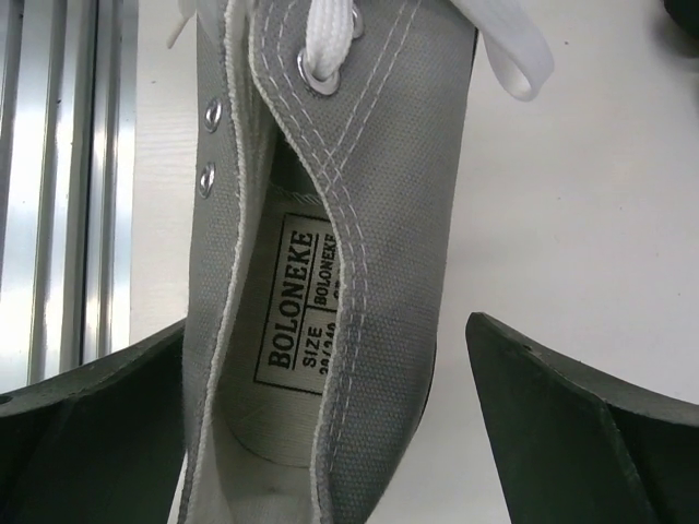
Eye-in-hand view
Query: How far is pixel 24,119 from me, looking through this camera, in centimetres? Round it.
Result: Estimated at 30 centimetres.
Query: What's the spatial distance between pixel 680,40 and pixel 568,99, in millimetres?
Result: Best guess: 123 millimetres.
